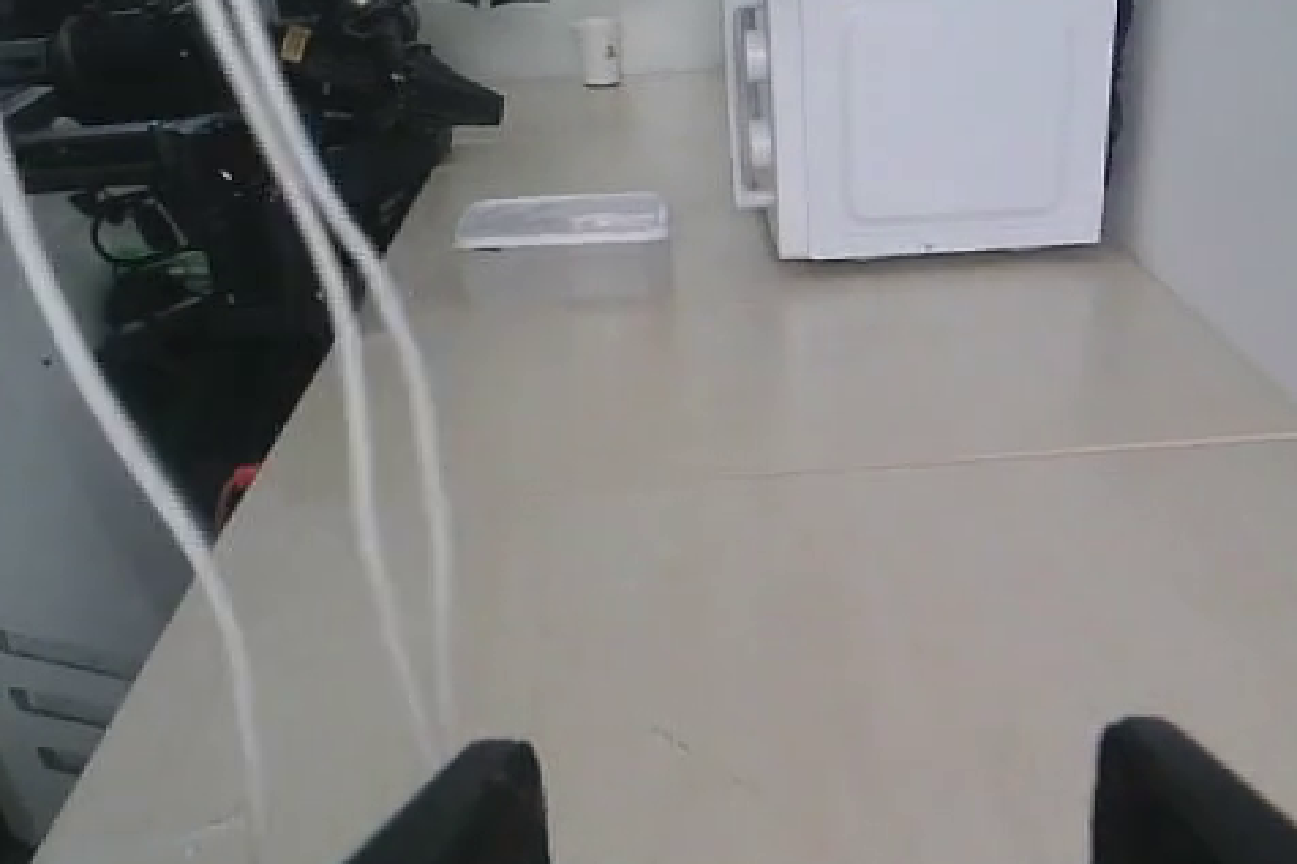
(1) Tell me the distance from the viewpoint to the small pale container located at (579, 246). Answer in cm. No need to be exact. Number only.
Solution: 117
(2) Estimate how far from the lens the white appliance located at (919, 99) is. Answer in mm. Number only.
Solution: 1195
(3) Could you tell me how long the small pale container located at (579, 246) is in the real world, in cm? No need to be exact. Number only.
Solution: 18
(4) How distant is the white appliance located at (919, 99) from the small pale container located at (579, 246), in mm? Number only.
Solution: 329
